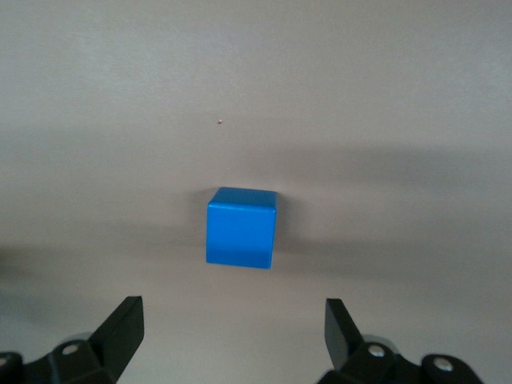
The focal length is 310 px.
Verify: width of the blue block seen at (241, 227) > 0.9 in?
Yes.
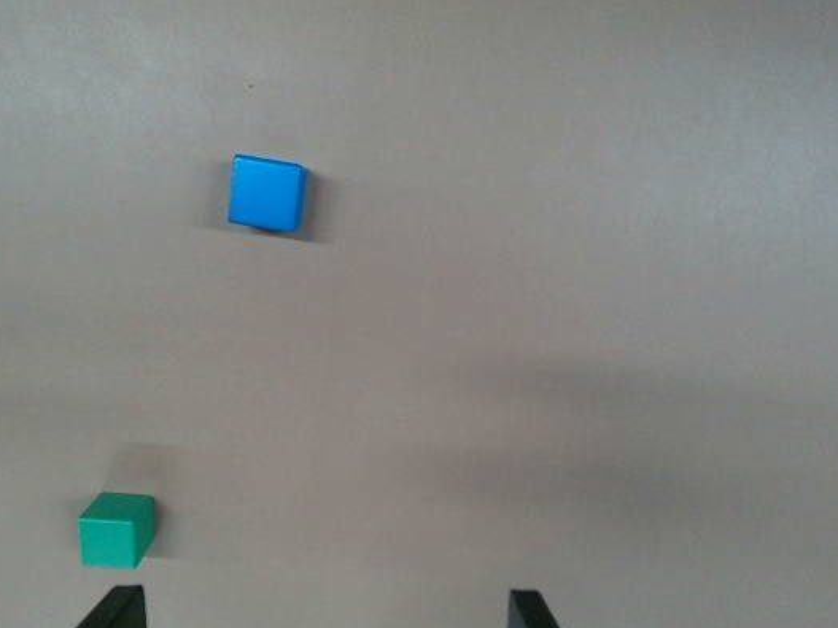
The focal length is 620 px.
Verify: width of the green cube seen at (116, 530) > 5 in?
No.
